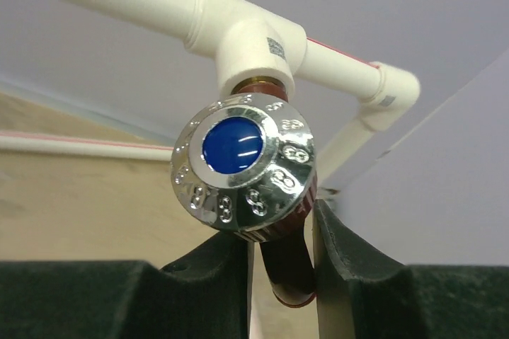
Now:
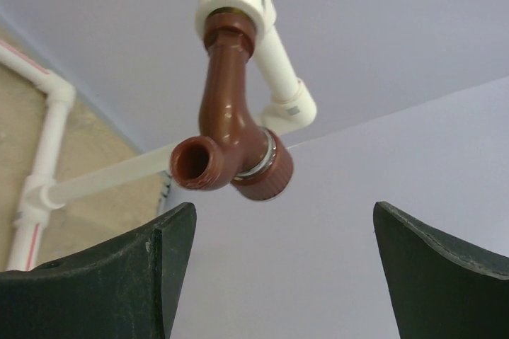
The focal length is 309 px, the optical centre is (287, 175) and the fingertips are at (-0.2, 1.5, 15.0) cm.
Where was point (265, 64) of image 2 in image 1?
[324, 84]
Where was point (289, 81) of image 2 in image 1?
[364, 79]
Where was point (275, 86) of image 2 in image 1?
[354, 91]
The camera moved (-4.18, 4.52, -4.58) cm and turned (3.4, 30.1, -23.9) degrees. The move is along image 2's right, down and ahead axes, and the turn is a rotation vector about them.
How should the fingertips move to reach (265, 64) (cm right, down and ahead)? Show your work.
Same point in image 1: (324, 84)
Lens distortion: small
Without the rotation = (324, 84) rotated by (-3.4, -30.1, 23.9) degrees = (193, 88)
Disparity in x = 193 - 265 = -72 px
Pixels from centre = 193 - 287 = -94 px
Depth = (focal length × move right - pixels from centre × move ahead) / disparity = (309 × (-4.18) - (-94) × (-4.58)) / (-72) = (-1291.62 - 430.52) / (-72) = -1722.14 / (-72) = 23.9 cm
Right of the camera = (x - centre x) × depth / focal length = (265 - 287) × 23.9 / 309 = -1.7 cm
Down from the camera = (y - centre y) × depth / focal length = (64 - 175) × 23.9 / 309 = -8.6 cm
From the fingertips = (right, down, depth) - fingertips = (-1.7, -8.6, 23.9) - (-0.2, 1.5, 15.0) = (-1.5, -10.1, 8.9) cm
Between the fingers? no
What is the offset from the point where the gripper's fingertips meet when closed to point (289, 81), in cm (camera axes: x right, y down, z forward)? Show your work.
Same point in image 1: (364, 79)
Lens distortion: small
Without the rotation = (364, 79) rotated by (-3.4, -30.1, 23.9) degrees = (231, 105)
Disparity in x = 231 - 289 = -58 px
Pixels from centre = 231 - 287 = -56 px
Depth = (focal length × move right - pixels from centre × move ahead) / disparity = (309 × (-4.18) - (-56) × (-4.58)) / (-58) = (-1291.62 - 256.48) / (-58) = -1548.1 / (-58) = 26.7 cm
Right of the camera = (x - centre x) × depth / focal length = (289 - 287) × 26.7 / 309 = 0.2 cm
Down from the camera = (y - centre y) × depth / focal length = (81 - 175) × 26.7 / 309 = -8.1 cm
From the fingertips = (right, down, depth) - fingertips = (0.2, -8.1, 26.7) - (-0.2, 1.5, 15.0) = (0.4, -9.6, 11.7) cm
Between the fingers? no
